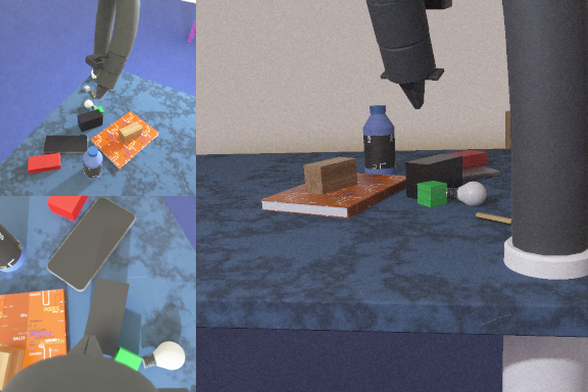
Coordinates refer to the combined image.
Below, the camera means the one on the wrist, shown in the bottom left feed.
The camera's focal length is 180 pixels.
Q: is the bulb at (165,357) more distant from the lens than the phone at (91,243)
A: no
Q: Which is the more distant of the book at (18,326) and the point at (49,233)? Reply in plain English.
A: Checking the book at (18,326) against the point at (49,233), the farther from the camera turns out to be the point at (49,233).
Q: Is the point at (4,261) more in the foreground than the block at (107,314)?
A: no
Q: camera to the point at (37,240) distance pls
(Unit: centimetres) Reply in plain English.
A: The camera is separated from the point at (37,240) by 30.8 centimetres.
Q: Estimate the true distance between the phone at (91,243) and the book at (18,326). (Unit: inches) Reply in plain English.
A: The segment joining the phone at (91,243) and the book at (18,326) has a length of 6.7 inches.
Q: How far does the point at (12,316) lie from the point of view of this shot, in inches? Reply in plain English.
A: Measured from the camera, the point at (12,316) is 10.6 inches away.
